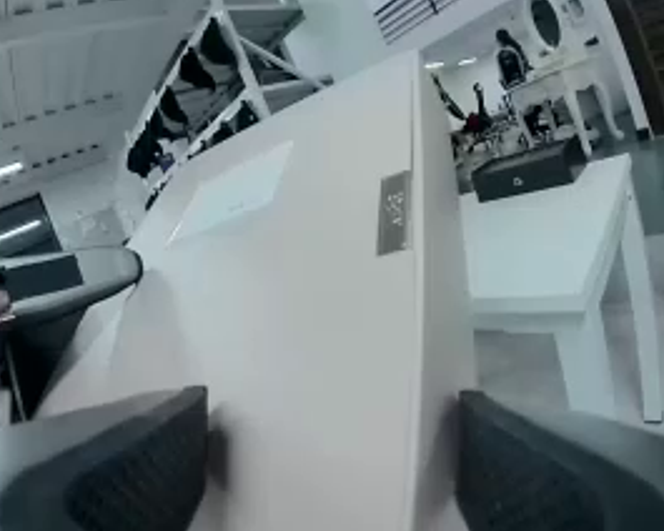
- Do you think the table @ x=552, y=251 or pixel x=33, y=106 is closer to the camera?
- the table @ x=552, y=251
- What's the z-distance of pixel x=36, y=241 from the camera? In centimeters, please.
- approx. 490.8 centimeters
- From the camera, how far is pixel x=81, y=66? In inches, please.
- approx. 117.1 inches
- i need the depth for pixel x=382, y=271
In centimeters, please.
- approx. 10.7 centimeters
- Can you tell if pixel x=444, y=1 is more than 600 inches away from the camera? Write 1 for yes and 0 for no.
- 0
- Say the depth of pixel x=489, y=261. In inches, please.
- approx. 23.4 inches
